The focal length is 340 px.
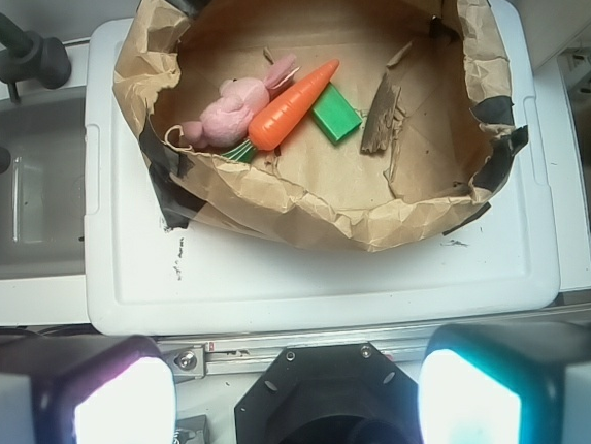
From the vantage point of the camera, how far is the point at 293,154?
297mm

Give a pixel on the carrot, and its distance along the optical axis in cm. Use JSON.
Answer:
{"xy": [293, 105], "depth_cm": 27.9}

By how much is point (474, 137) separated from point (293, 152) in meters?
0.151

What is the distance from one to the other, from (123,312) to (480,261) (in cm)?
30.6

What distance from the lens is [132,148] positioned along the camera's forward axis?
0.294 m

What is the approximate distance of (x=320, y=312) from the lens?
0.279 metres

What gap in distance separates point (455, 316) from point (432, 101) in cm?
18.7

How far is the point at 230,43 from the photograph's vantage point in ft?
1.010

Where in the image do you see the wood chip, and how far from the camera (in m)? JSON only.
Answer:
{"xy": [382, 117], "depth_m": 0.289}

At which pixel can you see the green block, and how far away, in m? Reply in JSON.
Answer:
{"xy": [336, 117], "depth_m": 0.292}

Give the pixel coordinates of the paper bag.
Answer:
(334,205)

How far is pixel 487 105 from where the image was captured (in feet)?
0.656

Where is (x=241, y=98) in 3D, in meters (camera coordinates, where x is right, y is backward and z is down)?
(-0.043, -0.272, -0.098)

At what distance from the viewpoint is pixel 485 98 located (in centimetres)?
20.2

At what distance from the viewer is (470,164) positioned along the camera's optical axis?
0.281 meters

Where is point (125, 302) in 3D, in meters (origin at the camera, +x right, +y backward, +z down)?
(-0.145, -0.279, 0.068)

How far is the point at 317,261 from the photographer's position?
284 mm

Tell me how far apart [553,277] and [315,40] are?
11.69 inches
